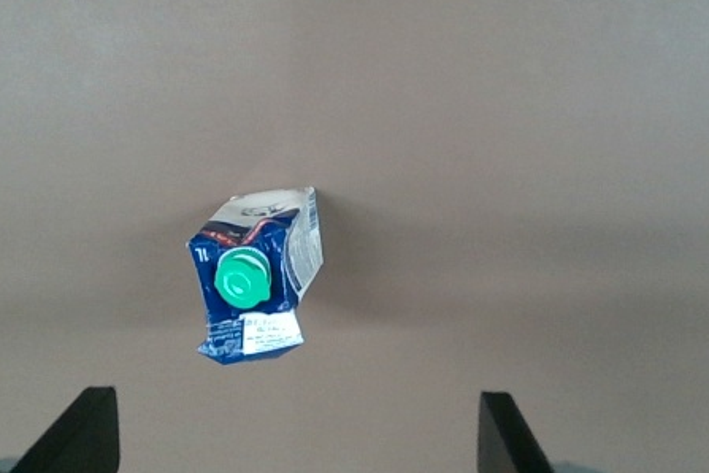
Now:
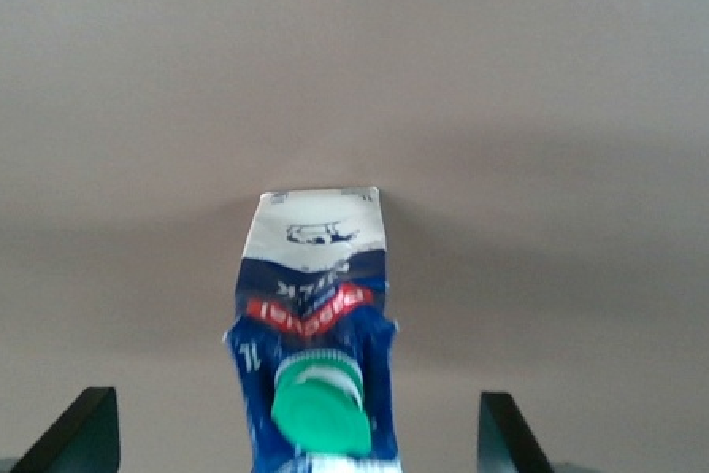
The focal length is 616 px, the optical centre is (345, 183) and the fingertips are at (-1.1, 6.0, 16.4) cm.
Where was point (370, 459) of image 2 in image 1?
[274, 311]
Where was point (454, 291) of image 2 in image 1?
[376, 261]
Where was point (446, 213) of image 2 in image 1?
[366, 203]
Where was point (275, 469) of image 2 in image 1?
[220, 320]
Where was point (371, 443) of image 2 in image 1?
[270, 295]
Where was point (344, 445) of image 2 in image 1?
[257, 299]
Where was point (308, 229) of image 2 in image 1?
[257, 209]
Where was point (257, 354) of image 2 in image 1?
[206, 253]
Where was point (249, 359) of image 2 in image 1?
[201, 255]
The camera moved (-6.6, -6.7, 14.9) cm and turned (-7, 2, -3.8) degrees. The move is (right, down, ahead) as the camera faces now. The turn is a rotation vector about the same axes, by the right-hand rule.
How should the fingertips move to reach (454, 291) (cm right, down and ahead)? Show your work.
Match in image 1: (376, 261)
Lens distortion: small
With the camera's turn undone = (376, 261) rotated by (7, -2, 3.8) degrees = (352, 186)
Disparity in y = 186 − 291 = -105 px
Pixels from centre = 186 − 183 = 3 px
Depth = (focal length × move down − pixels from centre × move ahead) / disparity = (616 × (-6.7) − 3 × 14.9) / (-105) = (-4127.2 − 44.7) / (-105) = -4171.9 / (-105) = 39.7 cm
Right of the camera = (x − centre x) × depth / focal length = (454 − 345) × 39.7 / 616 = 7.0 cm
Down from the camera = (y − centre y) × depth / focal length = (291 − 183) × 39.7 / 616 = 7.0 cm
Offset = (right, down, depth) − fingertips = (7.0, 7.0, 39.7) − (-1.1, 6.0, 16.4) = (8.1, 1.0, 23.3) cm
If I closed now, would that point be between the fingertips? no
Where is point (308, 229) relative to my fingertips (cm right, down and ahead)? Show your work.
Match in image 1: (257, 209)
Lens distortion: small
With the camera's turn undone = (257, 209) rotated by (7, -2, 3.8) degrees = (236, 127)
Disparity in y = 127 − 229 = -102 px
Pixels from centre = 127 − 183 = -56 px
Depth = (focal length × move down − pixels from centre × move ahead) / disparity = (616 × (-6.7) − (-56) × 14.9) / (-102) = (-4127.2 − (-834.4)) / (-102) = -3292.8 / (-102) = 32.3 cm
Right of the camera = (x − centre x) × depth / focal length = (308 − 345) × 32.3 / 616 = -1.9 cm
Down from the camera = (y − centre y) × depth / focal length = (229 − 183) × 32.3 / 616 = 2.4 cm
Offset = (right, down, depth) − fingertips = (-1.9, 2.4, 32.3) − (-1.1, 6.0, 16.4) = (-0.8, -3.6, 15.9) cm
If I closed now, would that point be between the fingertips? no
